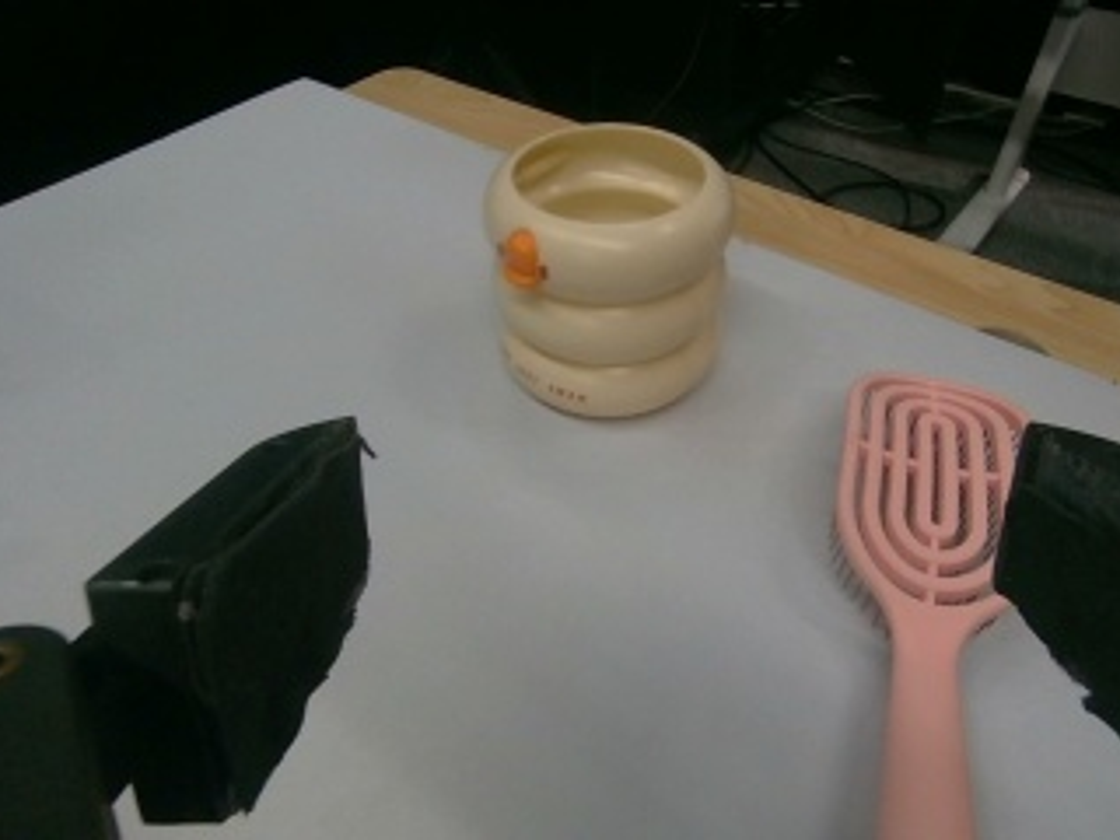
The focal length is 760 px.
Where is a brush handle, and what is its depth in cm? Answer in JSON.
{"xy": [932, 656], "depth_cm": 24.1}
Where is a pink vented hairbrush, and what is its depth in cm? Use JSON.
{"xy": [932, 428], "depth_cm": 30.0}
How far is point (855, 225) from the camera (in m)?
0.489
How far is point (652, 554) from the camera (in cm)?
29.6
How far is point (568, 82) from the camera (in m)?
1.530
